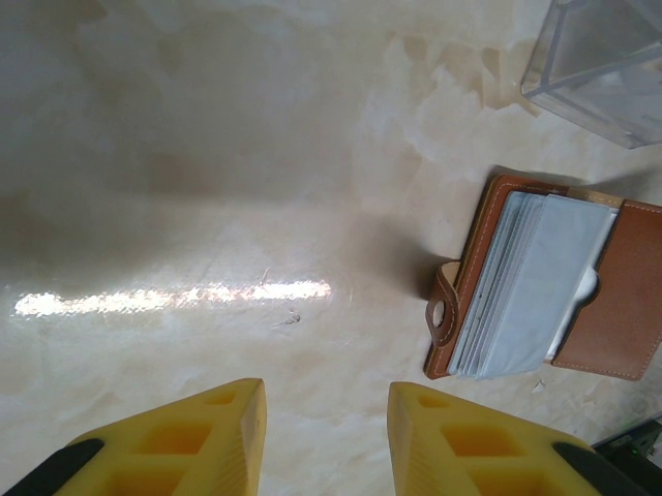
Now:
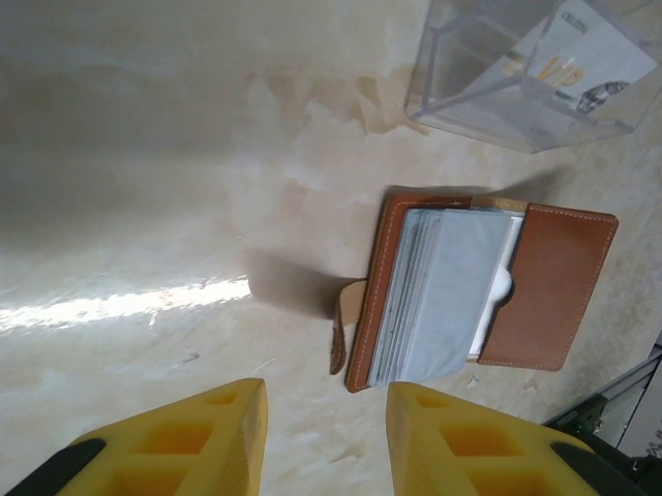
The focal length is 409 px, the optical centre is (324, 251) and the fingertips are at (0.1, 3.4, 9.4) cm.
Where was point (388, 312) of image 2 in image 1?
[478, 297]
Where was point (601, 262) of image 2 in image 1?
out of view
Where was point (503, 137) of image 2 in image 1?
[606, 128]
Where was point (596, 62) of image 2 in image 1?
out of view
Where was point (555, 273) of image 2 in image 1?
[645, 276]
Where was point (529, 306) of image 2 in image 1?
[613, 308]
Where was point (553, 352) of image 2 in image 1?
[634, 360]
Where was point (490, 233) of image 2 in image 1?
[587, 224]
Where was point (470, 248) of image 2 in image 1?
[565, 238]
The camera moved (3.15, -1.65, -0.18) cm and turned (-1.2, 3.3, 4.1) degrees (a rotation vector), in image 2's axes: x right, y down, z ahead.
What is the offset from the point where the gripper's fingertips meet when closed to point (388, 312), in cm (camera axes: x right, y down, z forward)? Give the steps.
Same point in image 1: (478, 297)
Lens distortion: small
Without the rotation = (478, 297) rotated by (1.2, -3.3, -4.1) degrees = (454, 277)
Parallax in x = 454 - 388 = 66 px
Pixels from centre = 454 - 324 = 130 px
Depth = (focal length × move right - pixels from centre × move ahead) / parallax = (409 × 3.15 - 130 × (-0.18)) / 66 = (1288.35 - (-23.4)) / 66 = 1311.75 / 66 = 19.9 cm
Right of the camera = (x - centre x) × depth / focal length = (388 - 324) × 19.9 / 409 = 3.1 cm
Down from the camera = (y - centre y) × depth / focal length = (312 - 251) × 19.9 / 409 = 3.0 cm
From the fingertips = (right, down, depth) - fingertips = (3.1, 3.0, 19.9) - (0.1, 3.4, 9.4) = (3.0, -0.4, 10.5) cm
If I closed now, would that point be between the fingertips? no
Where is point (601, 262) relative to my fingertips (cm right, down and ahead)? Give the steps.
Same point in image 1: out of view, so can't triangulate
Depth by eye ≈ 23.7 cm
Right of the camera ≈ 16.3 cm
Down from the camera ≈ 0.7 cm
From the fingertips = (right, down, depth) - fingertips = (16.3, 0.7, 23.7) - (0.1, 3.4, 9.4) = (16.2, -2.7, 14.3) cm
If I closed now, would that point be between the fingertips? no
